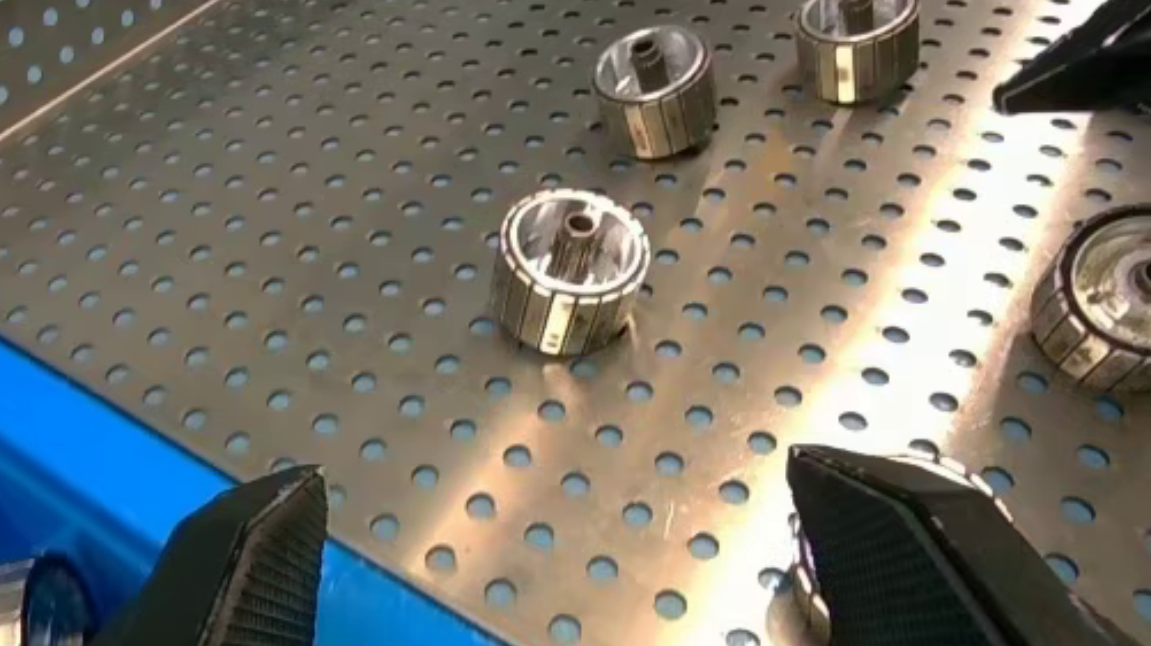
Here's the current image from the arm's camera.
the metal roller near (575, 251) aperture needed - 4.2 centimetres
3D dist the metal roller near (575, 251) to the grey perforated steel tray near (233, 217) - 15.0 centimetres
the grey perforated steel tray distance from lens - 35.1 centimetres
